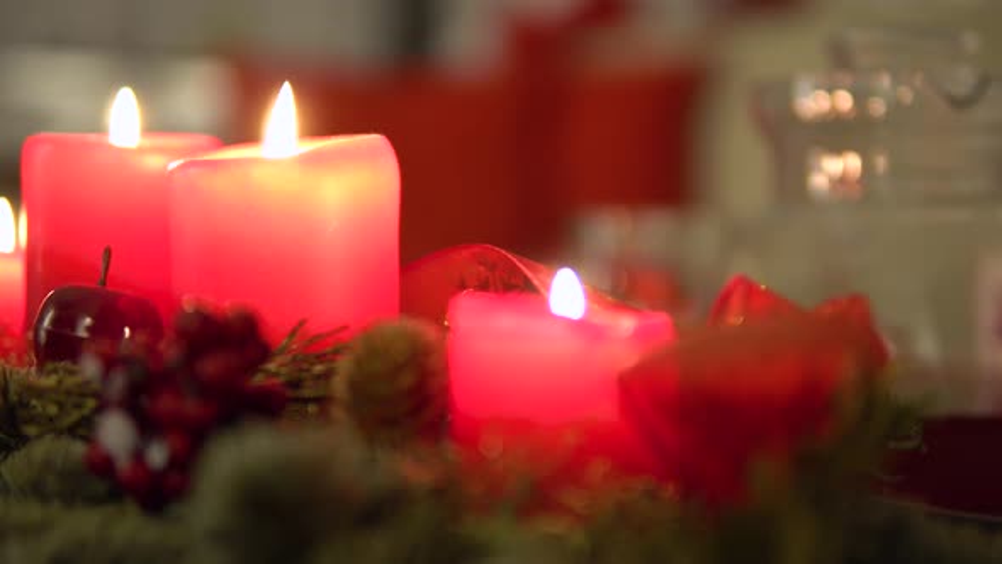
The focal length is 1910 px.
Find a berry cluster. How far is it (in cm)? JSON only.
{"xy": [175, 400], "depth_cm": 49.7}
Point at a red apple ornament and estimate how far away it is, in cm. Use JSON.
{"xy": [90, 318], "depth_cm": 57.7}
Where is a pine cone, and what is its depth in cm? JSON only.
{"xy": [394, 381], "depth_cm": 52.8}
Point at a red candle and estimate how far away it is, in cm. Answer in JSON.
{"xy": [291, 226], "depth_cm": 59.2}
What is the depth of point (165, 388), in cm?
50.3
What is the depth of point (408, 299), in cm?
64.3
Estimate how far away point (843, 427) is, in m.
0.455
